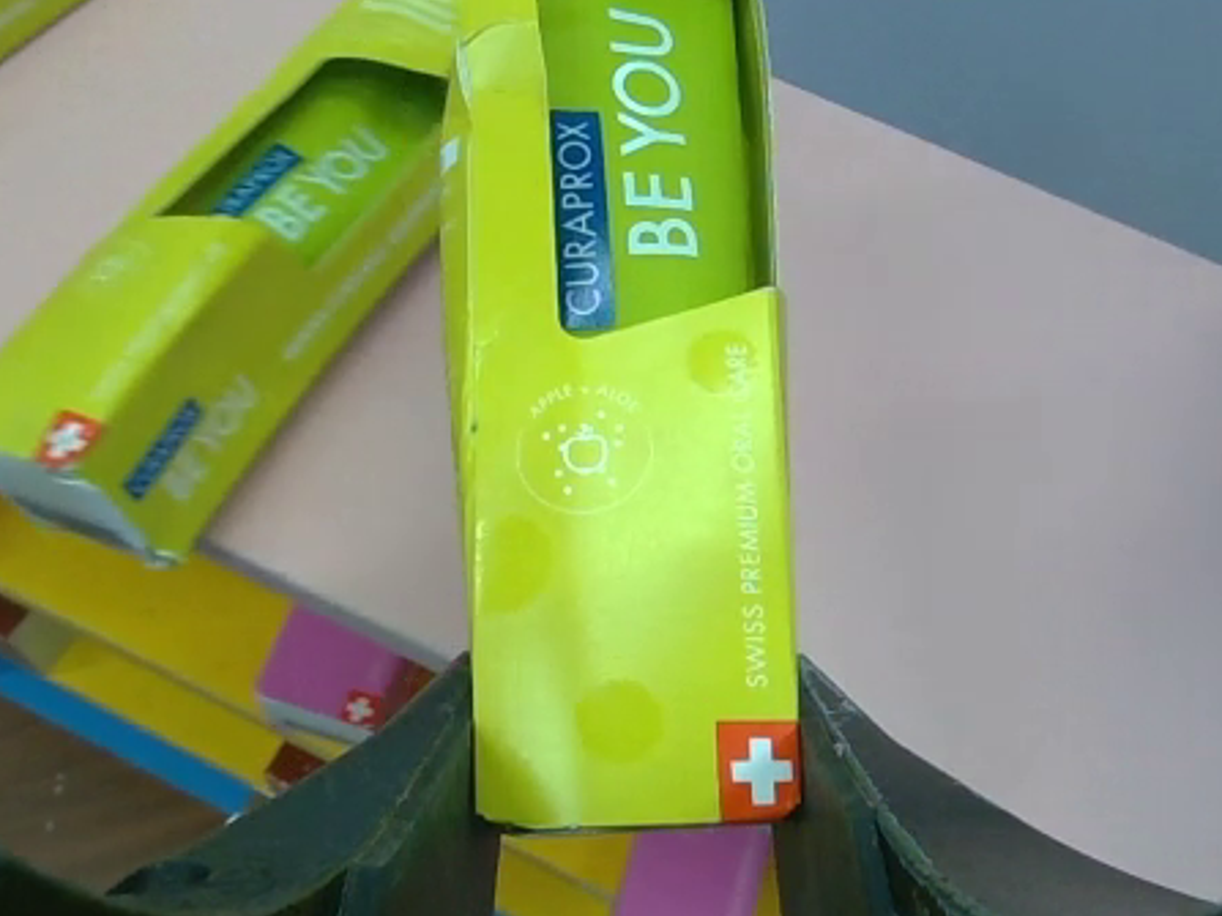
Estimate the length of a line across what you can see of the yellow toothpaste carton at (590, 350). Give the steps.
True size ≈ 4.0 cm
Opposite edges: (450, 357), (780, 342)
Size in the image = √((780 − 450)² + (357 − 342)²) = 330 px
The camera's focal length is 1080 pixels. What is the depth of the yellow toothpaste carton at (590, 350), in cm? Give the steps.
Distance = focal length × true size ÷ size in the image = 1080 × 4.0 ÷ 330 = 13.1 cm
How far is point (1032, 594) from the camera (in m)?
0.240
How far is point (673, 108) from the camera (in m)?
0.145
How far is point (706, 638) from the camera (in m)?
0.121
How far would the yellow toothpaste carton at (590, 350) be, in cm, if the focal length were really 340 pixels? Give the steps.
Distance = focal length × true size ÷ size in the image = 340 × 4.0 ÷ 330 = 4.1 cm
